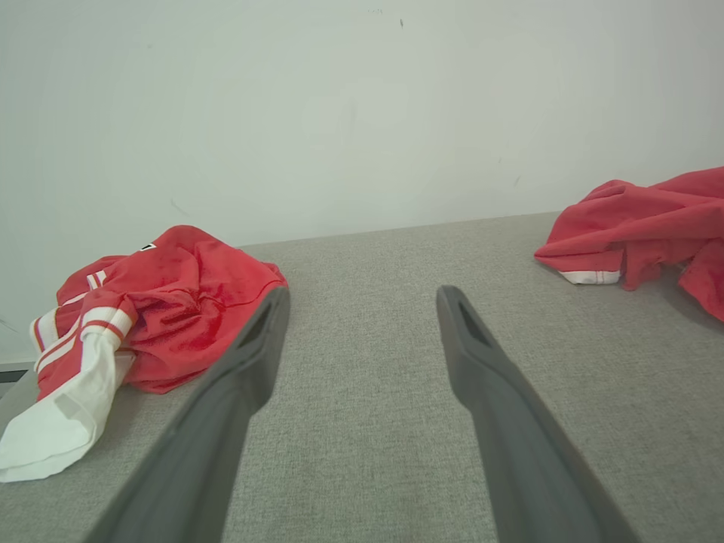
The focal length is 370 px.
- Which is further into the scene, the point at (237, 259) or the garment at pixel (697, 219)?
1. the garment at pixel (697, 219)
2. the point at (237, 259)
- 2.
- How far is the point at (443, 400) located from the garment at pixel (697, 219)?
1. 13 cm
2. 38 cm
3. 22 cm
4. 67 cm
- 3.
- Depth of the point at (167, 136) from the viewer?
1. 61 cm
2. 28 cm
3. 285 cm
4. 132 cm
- 1.
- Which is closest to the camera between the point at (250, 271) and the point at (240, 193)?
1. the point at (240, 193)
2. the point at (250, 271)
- 2.
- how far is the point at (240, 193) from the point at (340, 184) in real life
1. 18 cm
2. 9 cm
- 1.
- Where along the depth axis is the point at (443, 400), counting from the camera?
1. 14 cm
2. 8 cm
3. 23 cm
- 3.
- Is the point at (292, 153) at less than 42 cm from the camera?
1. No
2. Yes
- 1.
